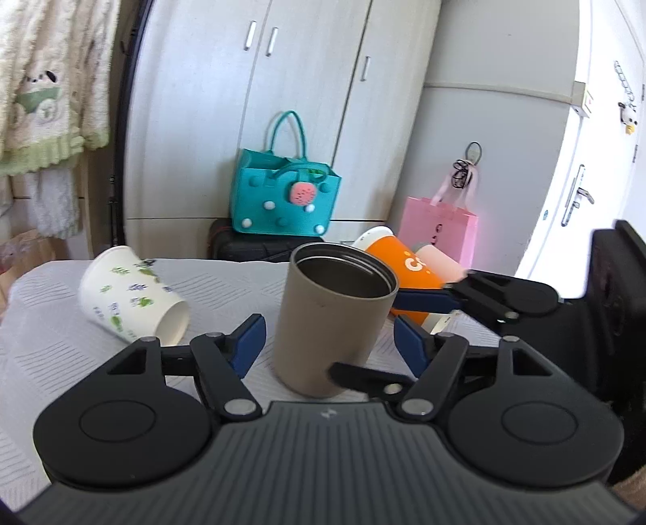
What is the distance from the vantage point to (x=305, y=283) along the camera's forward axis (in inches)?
6.98

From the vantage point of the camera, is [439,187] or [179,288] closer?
[179,288]

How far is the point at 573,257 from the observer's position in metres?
0.837

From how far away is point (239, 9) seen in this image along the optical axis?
64.6cm

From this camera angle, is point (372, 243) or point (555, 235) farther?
point (555, 235)

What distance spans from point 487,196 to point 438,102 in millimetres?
469

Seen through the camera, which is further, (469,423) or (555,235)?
(555,235)

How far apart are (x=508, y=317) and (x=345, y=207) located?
104.0 centimetres

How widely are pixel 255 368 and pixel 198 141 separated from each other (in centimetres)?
77.4

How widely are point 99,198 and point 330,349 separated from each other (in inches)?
44.46

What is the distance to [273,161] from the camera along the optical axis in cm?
84.3

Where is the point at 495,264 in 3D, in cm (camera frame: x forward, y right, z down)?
(84.6, 53.5, 4.7)

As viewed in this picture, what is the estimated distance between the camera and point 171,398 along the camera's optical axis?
0.188 ft

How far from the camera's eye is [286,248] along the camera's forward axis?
85.8 cm

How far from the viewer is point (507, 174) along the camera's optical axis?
0.806 metres

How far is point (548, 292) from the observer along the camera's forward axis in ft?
0.536

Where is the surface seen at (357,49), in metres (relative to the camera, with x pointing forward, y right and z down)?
(0.881, 0.108, -0.699)

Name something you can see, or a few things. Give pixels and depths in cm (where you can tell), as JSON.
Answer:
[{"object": "teal bag", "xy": [282, 194], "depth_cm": 79.5}, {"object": "pink cup", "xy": [439, 263], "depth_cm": 39.5}, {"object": "orange cup", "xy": [403, 263], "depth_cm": 33.3}, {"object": "tan metal cup", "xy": [329, 318], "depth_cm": 17.8}, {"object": "pink bag", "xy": [439, 225], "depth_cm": 97.9}, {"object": "white tablecloth", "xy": [53, 335]}]
